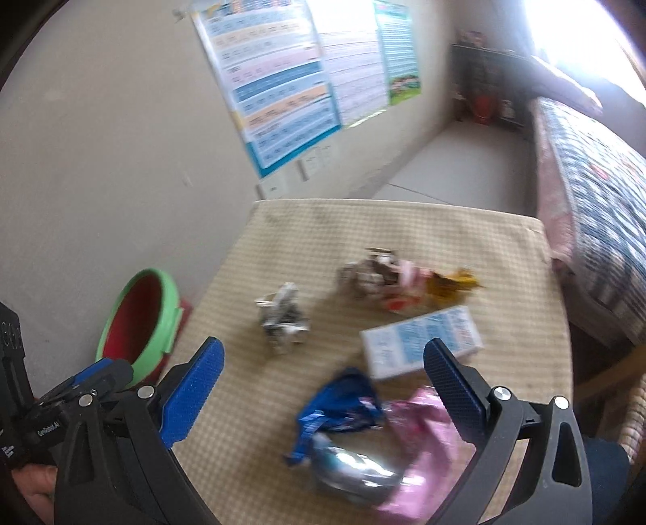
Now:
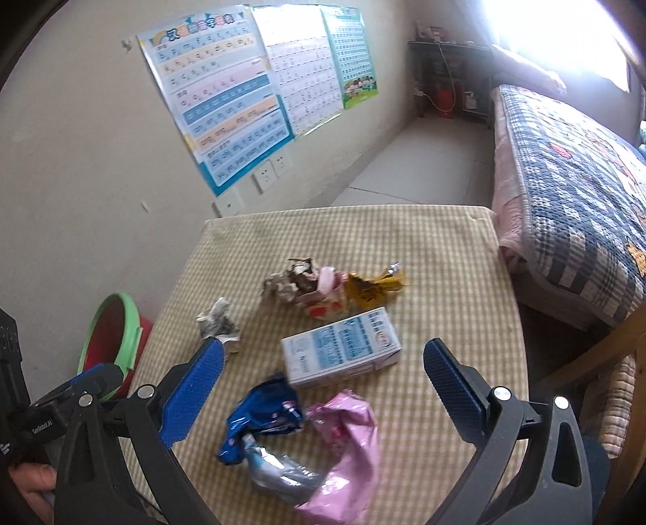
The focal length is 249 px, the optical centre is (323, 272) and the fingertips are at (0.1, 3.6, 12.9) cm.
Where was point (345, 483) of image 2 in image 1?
[421, 480]
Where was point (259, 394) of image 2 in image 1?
[332, 389]
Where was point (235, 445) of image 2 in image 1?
[303, 444]
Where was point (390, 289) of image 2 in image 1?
[464, 289]
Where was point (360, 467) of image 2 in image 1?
[437, 464]
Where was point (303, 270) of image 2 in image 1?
[388, 261]
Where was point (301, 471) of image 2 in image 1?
[380, 471]
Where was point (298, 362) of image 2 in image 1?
[381, 356]
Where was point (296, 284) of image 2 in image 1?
[380, 275]
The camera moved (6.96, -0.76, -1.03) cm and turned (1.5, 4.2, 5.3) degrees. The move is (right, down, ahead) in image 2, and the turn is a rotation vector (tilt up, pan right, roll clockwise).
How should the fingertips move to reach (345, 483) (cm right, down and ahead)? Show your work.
In image 1: (421, 480)
Lens distortion: too large to triangulate
Estimated depth ≈ 15.1 cm
Right of the camera ≈ 1.8 cm
Down from the camera ≈ 17.6 cm
From the fingertips = (right, down, depth) - fingertips = (1.8, 17.6, 15.1) - (0.1, 3.6, 12.9) = (1.7, 14.0, 2.2) cm
Would closing now pinch that exact spot? no
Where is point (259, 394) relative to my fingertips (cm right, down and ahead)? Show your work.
In image 1: (332, 389)
Lens distortion: too large to triangulate
Estimated depth ≈ 22.6 cm
Right of the camera ≈ -6.5 cm
Down from the camera ≈ 12.4 cm
From the fingertips = (right, down, depth) - fingertips = (-6.5, 12.4, 22.6) - (0.1, 3.6, 12.9) = (-6.6, 8.8, 9.7) cm
Would closing now pinch that exact spot? no
